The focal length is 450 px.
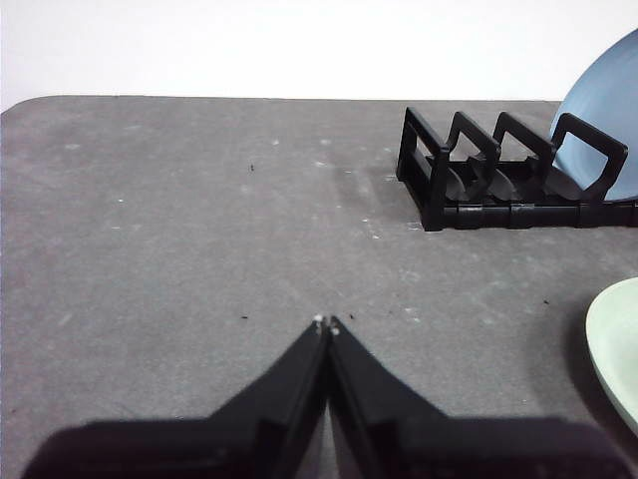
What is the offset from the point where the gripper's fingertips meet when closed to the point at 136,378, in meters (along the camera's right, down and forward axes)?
(-0.109, 0.052, 0.128)

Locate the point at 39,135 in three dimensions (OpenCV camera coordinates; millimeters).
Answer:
(-350, -128, 555)

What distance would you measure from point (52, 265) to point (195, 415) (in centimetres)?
18.5

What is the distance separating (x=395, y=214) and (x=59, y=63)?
572 millimetres

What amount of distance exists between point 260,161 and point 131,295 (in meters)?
0.25

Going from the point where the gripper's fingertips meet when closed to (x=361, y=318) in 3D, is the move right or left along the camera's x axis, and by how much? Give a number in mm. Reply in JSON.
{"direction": "right", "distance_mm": 24}

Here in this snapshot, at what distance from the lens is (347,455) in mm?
94

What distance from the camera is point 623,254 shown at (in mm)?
399

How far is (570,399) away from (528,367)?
2.8 centimetres

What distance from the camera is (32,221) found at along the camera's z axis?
393 mm

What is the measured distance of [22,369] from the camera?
26.2 centimetres

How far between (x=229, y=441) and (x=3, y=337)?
29.8 centimetres

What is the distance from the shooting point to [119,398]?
0.818 feet

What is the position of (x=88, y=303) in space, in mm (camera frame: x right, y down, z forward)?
(-162, 43, 310)

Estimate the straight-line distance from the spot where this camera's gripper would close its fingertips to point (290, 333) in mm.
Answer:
169

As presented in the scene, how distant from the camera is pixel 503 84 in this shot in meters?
0.79

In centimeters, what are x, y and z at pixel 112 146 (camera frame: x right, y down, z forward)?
(-25.2, -11.1, 53.6)

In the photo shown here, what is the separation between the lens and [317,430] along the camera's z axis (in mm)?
115

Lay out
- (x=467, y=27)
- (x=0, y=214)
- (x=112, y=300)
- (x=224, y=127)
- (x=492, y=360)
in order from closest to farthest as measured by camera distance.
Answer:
1. (x=492, y=360)
2. (x=112, y=300)
3. (x=0, y=214)
4. (x=224, y=127)
5. (x=467, y=27)

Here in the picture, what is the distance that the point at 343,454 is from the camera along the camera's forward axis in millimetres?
99

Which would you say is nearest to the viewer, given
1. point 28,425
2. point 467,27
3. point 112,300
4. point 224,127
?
point 28,425

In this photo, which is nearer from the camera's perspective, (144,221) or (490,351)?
(490,351)

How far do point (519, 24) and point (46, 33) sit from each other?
724 millimetres

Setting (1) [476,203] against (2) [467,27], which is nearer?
(1) [476,203]

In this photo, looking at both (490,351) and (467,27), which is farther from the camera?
(467,27)

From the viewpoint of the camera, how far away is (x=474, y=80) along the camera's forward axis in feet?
2.56

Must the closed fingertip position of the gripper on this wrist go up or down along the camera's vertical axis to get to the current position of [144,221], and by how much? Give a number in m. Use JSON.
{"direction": "up", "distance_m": 0.044}
